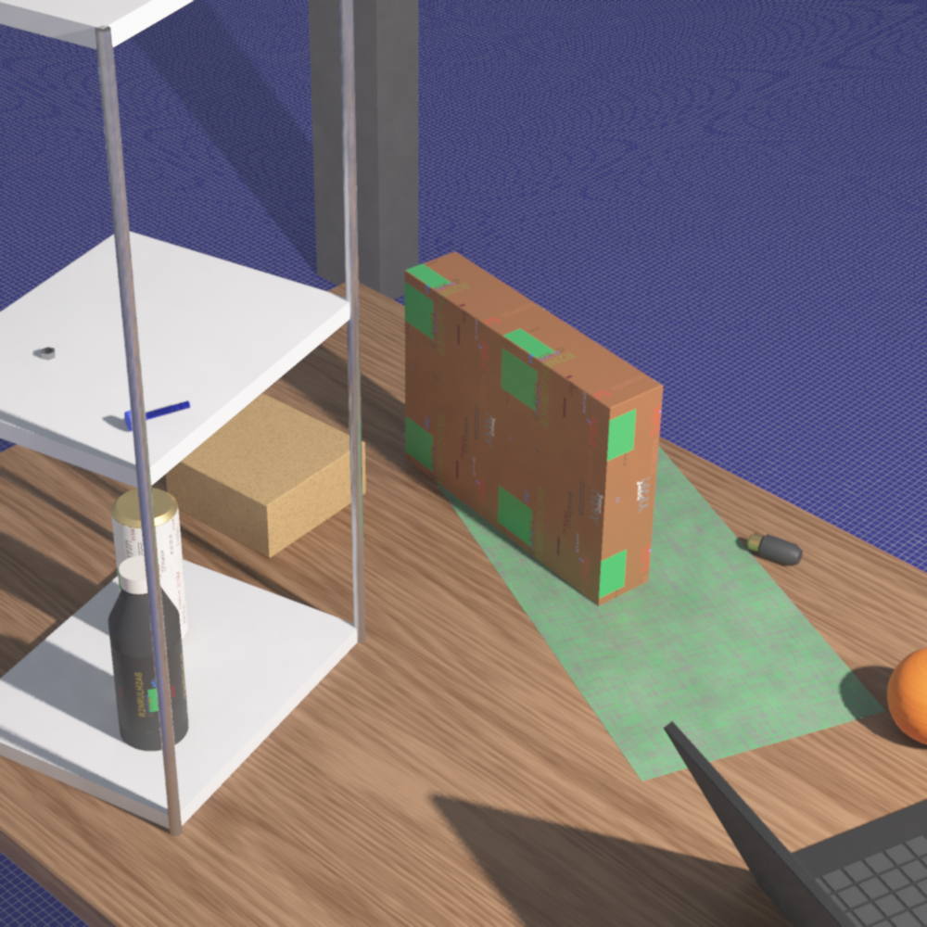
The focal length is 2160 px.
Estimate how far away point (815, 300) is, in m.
3.766
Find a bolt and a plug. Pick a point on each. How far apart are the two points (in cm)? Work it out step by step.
Bolt: at (158, 412), depth: about 149.1 cm
Plug: at (775, 549), depth: about 190.8 cm
Offset in the image plane: about 49.9 cm
Depth offset = 190.8 - 149.1 = 41.7 cm
Distance = sqrt(offset in the image plane^2 + depth offset^2) = sqrt(49.9^2 + 41.7^2) = 65.0 cm
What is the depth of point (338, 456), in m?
1.947
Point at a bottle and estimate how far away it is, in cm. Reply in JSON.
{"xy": [140, 662], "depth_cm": 163.7}
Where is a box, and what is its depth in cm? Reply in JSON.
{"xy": [531, 425], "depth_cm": 185.0}
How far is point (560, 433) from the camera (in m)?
1.819
